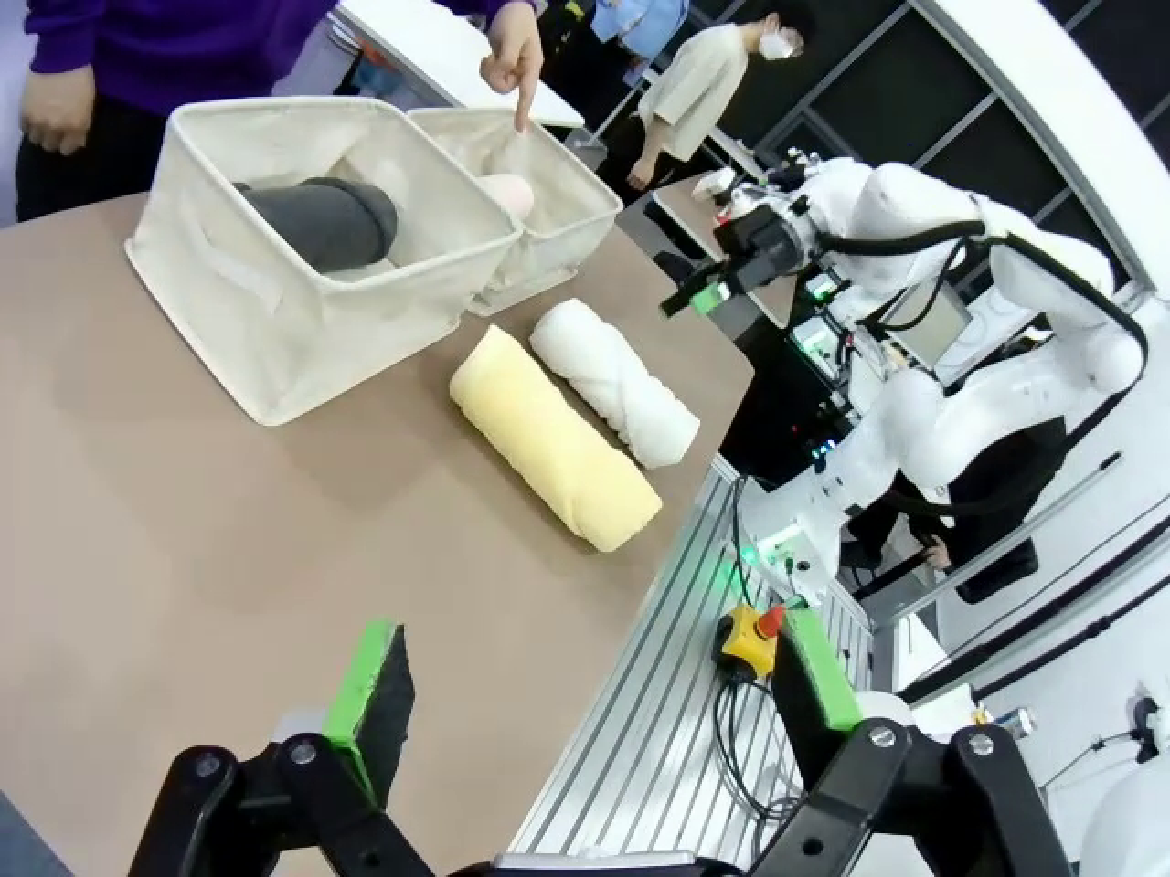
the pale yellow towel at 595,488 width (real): 70 mm
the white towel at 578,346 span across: 72 mm
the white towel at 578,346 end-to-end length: 211 mm
